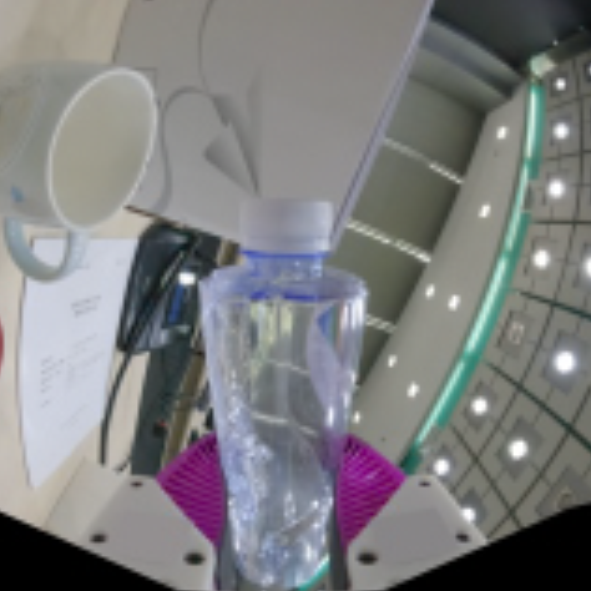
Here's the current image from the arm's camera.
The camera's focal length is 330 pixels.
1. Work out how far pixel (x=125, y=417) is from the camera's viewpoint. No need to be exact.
0.6 metres
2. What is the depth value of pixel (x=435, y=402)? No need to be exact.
3.3 metres
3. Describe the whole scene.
A gripper with magenta ribbed fingers holds a clear plastic bottle in an indoor room. To the left are a light-coloured mug, a printed sheet of paper and some dark equipment with a cable, with a large grey panel above. On the right, the view tilts to show a ceiling with many bright lights and a green curved strip.
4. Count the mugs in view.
One mug.
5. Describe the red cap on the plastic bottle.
The bottle's cap is white, not red.
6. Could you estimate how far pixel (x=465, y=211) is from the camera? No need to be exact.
4.1 metres
